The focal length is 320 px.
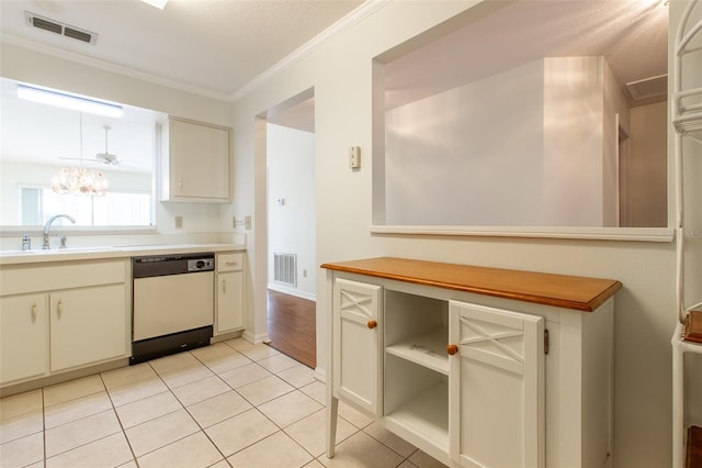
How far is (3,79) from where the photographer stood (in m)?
2.18

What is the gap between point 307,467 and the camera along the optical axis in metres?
1.44

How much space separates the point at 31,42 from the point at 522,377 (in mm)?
3482

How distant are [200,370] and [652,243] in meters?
2.68

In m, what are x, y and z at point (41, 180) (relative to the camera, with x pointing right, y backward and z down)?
(-5.91, -6.12, -1.01)

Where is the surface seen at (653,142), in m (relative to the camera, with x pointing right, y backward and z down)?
(3.56, -3.78, -1.08)

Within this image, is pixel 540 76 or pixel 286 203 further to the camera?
pixel 286 203

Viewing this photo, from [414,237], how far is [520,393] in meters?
0.94

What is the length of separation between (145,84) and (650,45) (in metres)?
4.08

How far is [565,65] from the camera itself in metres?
2.60

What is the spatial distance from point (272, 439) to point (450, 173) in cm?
276

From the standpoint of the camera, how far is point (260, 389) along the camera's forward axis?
2119 millimetres

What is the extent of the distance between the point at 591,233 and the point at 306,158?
3.97 metres

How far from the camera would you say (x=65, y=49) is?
235 cm

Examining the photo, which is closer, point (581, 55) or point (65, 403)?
point (65, 403)

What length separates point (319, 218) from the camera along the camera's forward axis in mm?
2312

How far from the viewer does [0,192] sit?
5684mm

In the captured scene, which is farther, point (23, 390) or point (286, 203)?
point (286, 203)

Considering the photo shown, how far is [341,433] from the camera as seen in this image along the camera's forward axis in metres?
1.69

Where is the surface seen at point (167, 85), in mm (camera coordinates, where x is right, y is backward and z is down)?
(-1647, -2875, -1332)

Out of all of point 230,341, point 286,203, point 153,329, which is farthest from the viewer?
point 286,203

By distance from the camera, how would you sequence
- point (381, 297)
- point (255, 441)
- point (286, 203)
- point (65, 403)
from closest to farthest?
point (381, 297)
point (255, 441)
point (65, 403)
point (286, 203)

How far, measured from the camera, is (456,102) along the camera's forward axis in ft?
10.6
